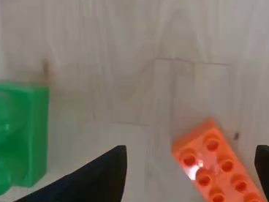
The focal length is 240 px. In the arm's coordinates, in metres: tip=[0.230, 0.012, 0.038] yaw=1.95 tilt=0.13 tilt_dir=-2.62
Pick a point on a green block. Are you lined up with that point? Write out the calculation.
Green block: pixel (3, 142)
Where the gripper would land: (186, 125)
Gap right in the image: about -0.102 m
Gap up in the image: about -0.002 m
Image right, in the arm's axes = (cos(yaw), sin(yaw)) = (cos(1.95), sin(1.95)) = (-0.370, 0.929)
Image up, in the arm's axes = (-sin(yaw), cos(yaw)) = (-0.929, -0.370)
Move = gap right * image right + gap up * image up = -0.102 * (-0.370, 0.929) + (-0.002) * (-0.929, -0.370) = (0.040, -0.094) m
New position = tip + move = (0.230, 0.012) + (0.040, -0.094) = (0.270, -0.082) m
Distance to move = sqrt(0.040^2 + (-0.094)^2) = 0.102 m
Lined up (within 0.02 m)? 0.102 >= 0.02, so no
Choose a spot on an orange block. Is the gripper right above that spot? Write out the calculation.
Orange block: pixel (217, 181)
Where the gripper would land: (186, 125)
Gap right in the image: about 0.018 m
Gap up in the image: about -0.028 m
Image right, in the arm's axes = (cos(yaw), sin(yaw)) = (cos(1.95), sin(1.95)) = (-0.370, 0.929)
Image up, in the arm's axes = (-sin(yaw), cos(yaw)) = (-0.929, -0.370)
Move = gap right * image right + gap up * image up = 0.018 * (-0.370, 0.929) + (-0.028) * (-0.929, -0.370) = (0.019, 0.027) m
New position = tip + move = (0.230, 0.012) + (0.019, 0.027) = (0.249, 0.039) m
Distance to move = sqrt(0.019^2 + 0.027^2) = 0.033 m
Lined up (within 0.02 m)? 0.033 >= 0.02, so no
